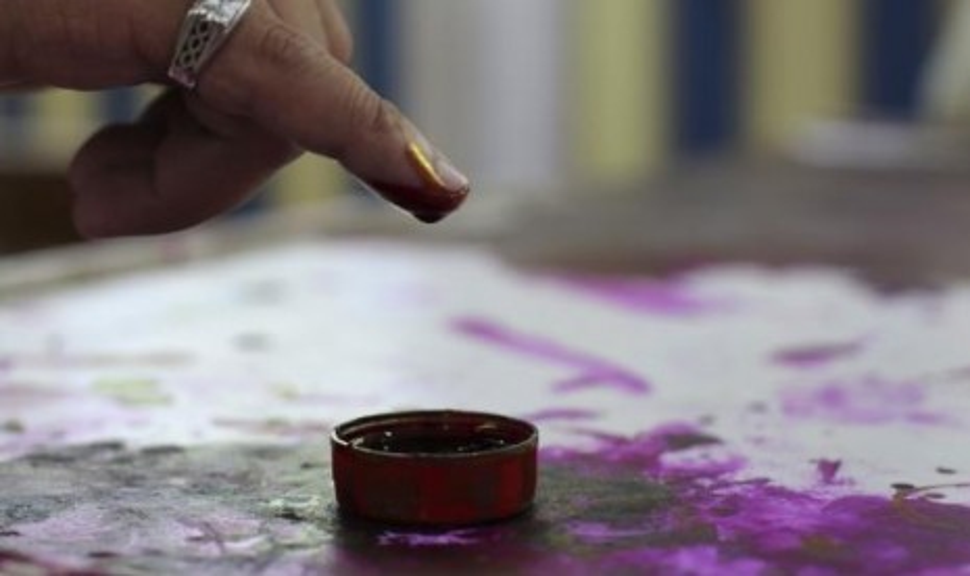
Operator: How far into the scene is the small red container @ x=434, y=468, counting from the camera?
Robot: 43.1 cm
